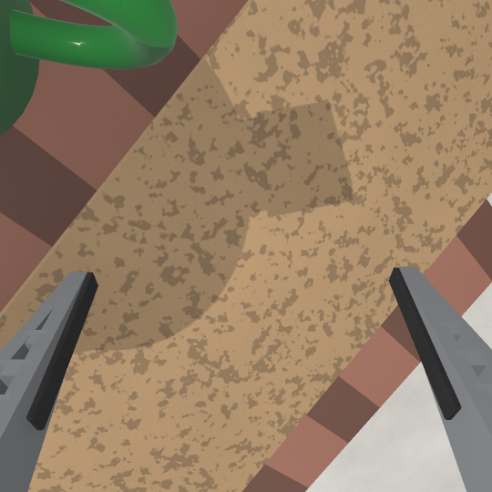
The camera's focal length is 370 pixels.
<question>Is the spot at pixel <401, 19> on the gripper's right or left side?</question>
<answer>right</answer>
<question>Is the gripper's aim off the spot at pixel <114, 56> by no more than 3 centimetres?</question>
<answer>no</answer>
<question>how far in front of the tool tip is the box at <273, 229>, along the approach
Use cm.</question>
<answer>2.1 centimetres</answer>
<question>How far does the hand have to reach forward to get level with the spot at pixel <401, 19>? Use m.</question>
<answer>0.054 metres</answer>
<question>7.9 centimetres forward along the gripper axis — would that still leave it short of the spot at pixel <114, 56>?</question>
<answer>no</answer>
